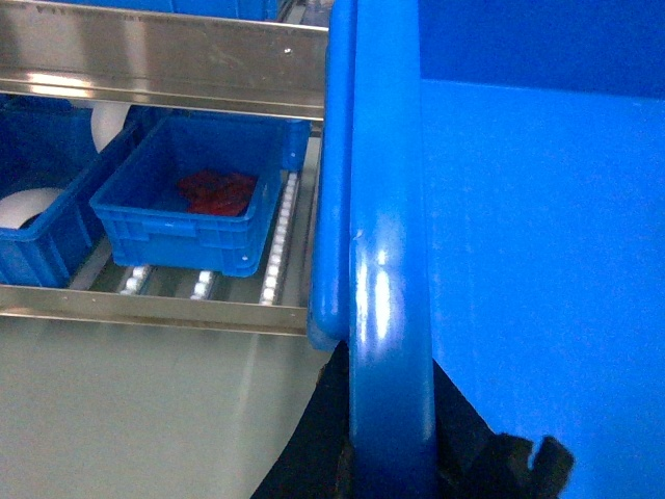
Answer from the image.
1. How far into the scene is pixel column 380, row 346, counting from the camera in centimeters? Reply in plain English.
Roughly 7.4 centimetres.
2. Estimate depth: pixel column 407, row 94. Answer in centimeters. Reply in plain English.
Close to 9.1 centimetres.
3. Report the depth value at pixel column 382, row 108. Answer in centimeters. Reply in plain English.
Roughly 8.9 centimetres.
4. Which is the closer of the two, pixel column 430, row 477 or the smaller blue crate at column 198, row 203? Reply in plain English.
Pixel column 430, row 477, it seems.
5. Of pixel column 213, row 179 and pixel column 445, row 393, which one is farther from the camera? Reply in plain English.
Farther: pixel column 213, row 179
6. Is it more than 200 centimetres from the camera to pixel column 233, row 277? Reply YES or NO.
NO
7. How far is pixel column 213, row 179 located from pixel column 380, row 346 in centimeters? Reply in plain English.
Best guess: 114.3 centimetres.
